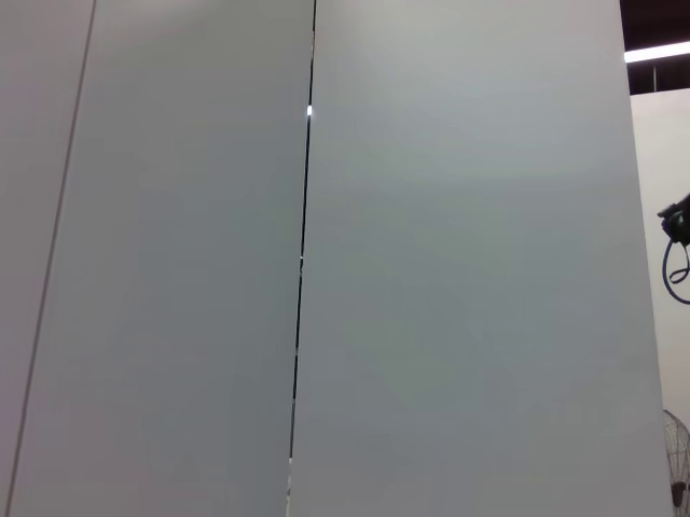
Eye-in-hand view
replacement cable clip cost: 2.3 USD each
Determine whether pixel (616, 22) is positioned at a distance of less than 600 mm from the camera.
nope
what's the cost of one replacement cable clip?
It's 2.3 USD each.
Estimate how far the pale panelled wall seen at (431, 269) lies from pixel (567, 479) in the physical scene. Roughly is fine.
267 mm
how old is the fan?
Can't tell the fan's age from a photo.
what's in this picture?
Tall pale grey panels with narrow gaps between them fill most of the view, with part of a wire-caged fan, a dark object with a looped cable and a bright strip light at the right edge.
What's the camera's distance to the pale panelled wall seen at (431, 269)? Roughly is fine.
780 mm
